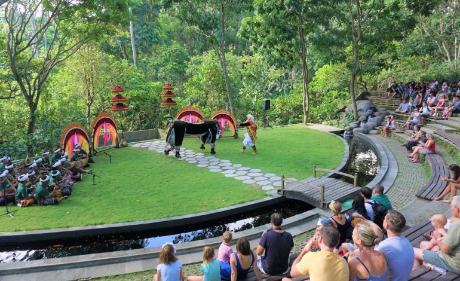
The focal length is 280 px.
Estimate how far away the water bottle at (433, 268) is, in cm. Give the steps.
Edges: (423, 264), (446, 273)
Physical size ≈ 29.9 cm
Size in the image = √((446 - 423)² + (273 - 264)²) = 25 px
Depth = focal length × physical size / size in the image = 280 × 29.9 / 25 = 334.9 cm
